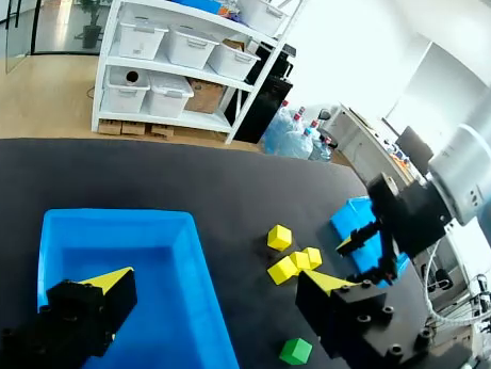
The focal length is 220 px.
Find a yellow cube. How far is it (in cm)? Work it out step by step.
Position in the image: (284, 268)
Edge pixels: (271, 278), (293, 263)
Span in the image = √((293 - 271)² + (278 - 263)²) = 27 px
True span ≈ 4.0 cm
Distance from the camera = focal length · true span / span in the image = 220 · 4.0 / 27 = 32.6 cm
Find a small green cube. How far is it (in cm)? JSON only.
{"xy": [296, 350], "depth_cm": 22.6}
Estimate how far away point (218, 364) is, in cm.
18.4
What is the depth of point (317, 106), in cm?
245.6
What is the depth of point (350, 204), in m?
0.449
